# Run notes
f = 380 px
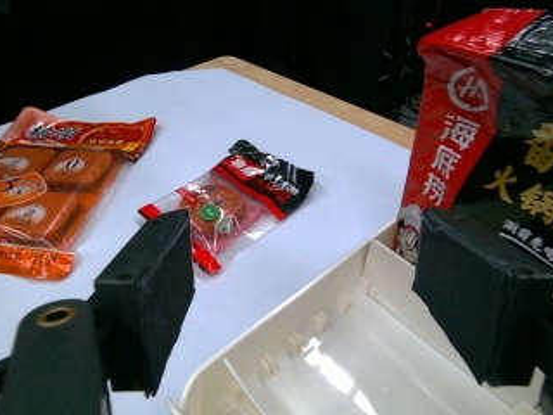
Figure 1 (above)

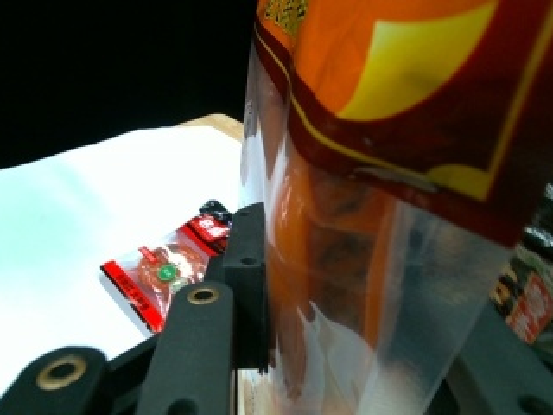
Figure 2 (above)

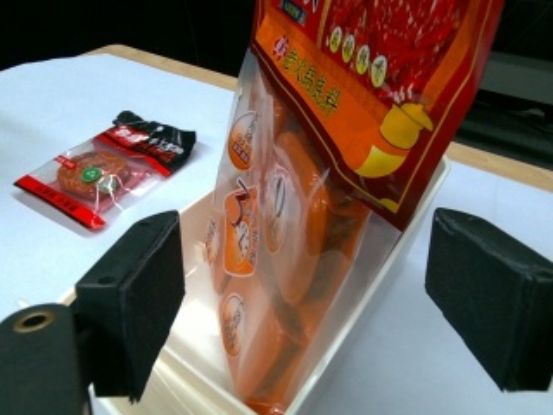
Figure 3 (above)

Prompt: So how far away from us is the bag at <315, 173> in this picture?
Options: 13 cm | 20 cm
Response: 13 cm

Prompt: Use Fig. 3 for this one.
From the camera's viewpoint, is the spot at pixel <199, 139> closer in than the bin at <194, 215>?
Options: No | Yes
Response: No

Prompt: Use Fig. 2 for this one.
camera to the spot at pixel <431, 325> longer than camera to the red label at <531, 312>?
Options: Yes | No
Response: No

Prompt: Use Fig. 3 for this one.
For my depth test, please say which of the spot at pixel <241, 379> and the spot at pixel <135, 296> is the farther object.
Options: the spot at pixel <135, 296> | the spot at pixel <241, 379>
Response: the spot at pixel <241, 379>

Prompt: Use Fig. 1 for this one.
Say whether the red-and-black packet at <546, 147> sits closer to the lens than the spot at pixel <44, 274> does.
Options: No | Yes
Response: Yes

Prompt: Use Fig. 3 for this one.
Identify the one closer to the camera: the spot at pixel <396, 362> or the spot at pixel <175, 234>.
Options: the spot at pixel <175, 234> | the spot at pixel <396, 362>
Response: the spot at pixel <175, 234>

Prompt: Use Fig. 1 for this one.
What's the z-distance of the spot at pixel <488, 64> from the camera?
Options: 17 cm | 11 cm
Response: 17 cm

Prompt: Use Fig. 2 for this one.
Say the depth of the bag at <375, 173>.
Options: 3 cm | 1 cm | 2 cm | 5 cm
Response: 5 cm

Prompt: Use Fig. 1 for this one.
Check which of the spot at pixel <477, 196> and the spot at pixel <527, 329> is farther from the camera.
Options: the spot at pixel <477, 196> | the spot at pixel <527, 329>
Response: the spot at pixel <477, 196>

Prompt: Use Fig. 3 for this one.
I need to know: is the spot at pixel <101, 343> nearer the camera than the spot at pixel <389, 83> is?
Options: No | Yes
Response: Yes

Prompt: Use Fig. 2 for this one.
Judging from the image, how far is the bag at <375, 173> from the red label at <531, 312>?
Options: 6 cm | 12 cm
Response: 12 cm

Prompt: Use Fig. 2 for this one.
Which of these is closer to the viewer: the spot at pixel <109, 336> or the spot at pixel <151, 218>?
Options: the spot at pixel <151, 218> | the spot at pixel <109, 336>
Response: the spot at pixel <109, 336>

